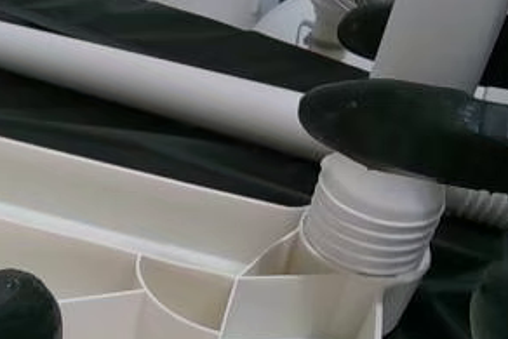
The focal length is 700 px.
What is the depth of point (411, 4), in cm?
22.9
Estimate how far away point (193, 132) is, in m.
0.397
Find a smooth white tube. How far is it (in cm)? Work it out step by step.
Location: (244, 108)
Edge pixels: (102, 96), (116, 50)
Size in the image = √((116 − 102)² + (96 − 50)²) = 48 px
Real size ≈ 2.8 cm
Depth = focal length × real size / size in the image = 700 × 2.8 / 48 = 40.8 cm
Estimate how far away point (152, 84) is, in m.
0.393
